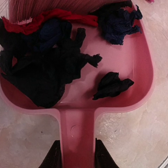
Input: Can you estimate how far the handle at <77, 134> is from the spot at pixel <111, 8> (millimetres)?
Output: About 116 millimetres
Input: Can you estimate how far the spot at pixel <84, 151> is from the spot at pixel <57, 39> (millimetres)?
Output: About 87 millimetres
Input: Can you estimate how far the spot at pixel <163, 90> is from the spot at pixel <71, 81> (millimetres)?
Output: About 112 millimetres
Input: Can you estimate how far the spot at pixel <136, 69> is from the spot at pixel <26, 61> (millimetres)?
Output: About 102 millimetres
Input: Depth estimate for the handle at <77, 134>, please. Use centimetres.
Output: About 7.5 centimetres
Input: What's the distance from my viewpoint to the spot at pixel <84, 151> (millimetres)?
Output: About 73 millimetres
